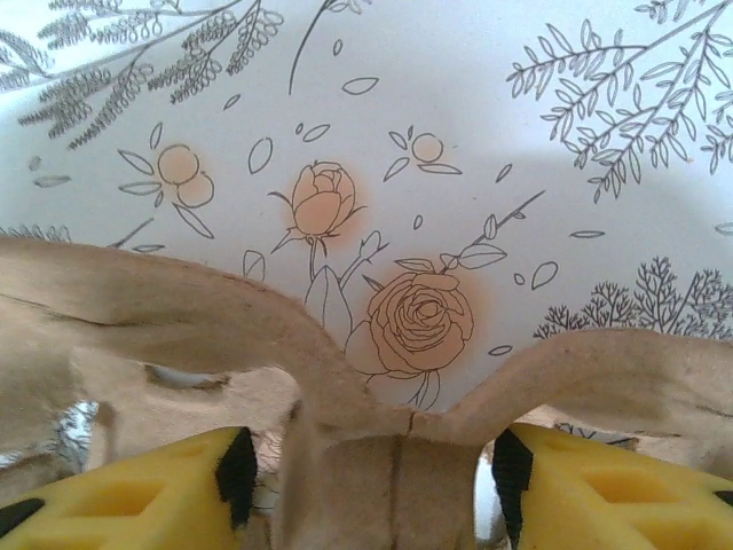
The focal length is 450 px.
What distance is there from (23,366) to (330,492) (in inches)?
3.08

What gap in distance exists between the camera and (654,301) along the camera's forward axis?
0.115 metres

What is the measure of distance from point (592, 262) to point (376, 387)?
6.5 cm

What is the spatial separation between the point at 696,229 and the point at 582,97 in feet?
0.149

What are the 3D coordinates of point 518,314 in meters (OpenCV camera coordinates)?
(0.038, 0.010, 0.115)

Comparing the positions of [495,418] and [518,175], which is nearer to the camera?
[495,418]

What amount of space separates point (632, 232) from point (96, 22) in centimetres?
14.9

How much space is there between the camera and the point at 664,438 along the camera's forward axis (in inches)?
4.15

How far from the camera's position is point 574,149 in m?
0.114

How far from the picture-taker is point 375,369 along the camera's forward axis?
0.380 ft

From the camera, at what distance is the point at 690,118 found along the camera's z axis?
0.114m

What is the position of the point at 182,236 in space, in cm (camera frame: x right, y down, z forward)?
(-4.8, -1.0, 11.5)

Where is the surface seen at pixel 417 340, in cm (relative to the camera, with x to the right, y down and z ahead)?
(1.2, 1.7, 11.6)

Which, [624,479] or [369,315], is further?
[369,315]

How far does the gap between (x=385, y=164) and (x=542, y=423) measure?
0.074 metres

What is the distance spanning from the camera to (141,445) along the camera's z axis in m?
0.112

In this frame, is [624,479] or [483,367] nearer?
[624,479]

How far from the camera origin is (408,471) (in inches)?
3.58

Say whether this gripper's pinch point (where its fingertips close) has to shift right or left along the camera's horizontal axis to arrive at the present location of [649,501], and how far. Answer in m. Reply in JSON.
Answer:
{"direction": "right", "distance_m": 0.040}

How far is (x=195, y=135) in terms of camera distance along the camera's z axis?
0.115 metres

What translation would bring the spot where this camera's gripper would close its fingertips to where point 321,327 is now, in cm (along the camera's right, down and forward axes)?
(-1.3, -2.2, 1.9)

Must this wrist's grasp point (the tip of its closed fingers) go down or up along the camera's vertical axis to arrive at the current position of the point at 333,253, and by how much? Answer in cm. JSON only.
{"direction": "up", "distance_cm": 4.1}

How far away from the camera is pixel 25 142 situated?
0.376 ft

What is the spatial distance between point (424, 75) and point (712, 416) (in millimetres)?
106

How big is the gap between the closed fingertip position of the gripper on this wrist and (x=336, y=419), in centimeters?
1.0
